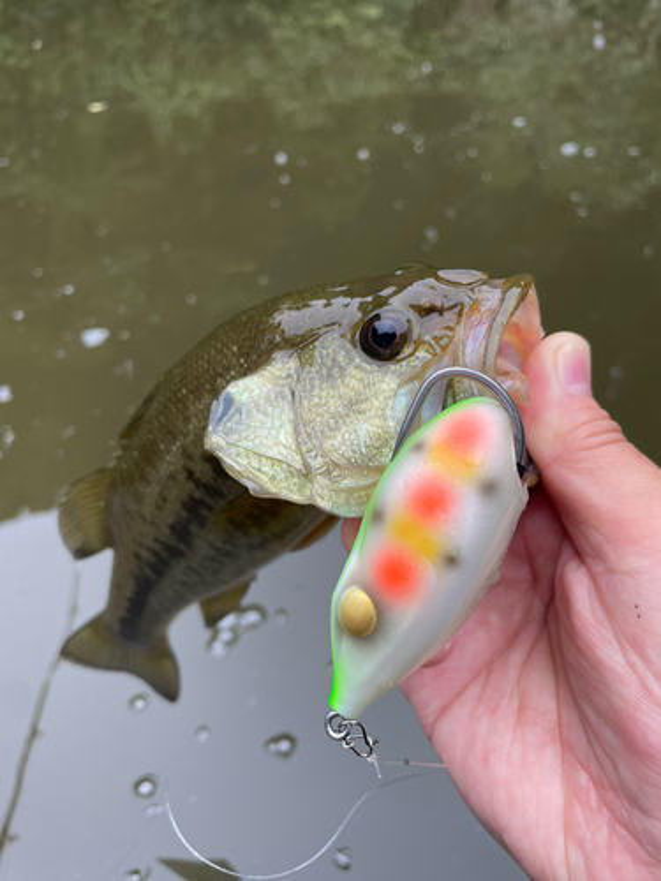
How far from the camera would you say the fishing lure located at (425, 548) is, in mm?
The camera is 153 mm from the fishing lure located at (425, 548).

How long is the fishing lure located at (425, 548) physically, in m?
Somewhere around 0.076 m.

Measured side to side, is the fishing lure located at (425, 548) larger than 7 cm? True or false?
false

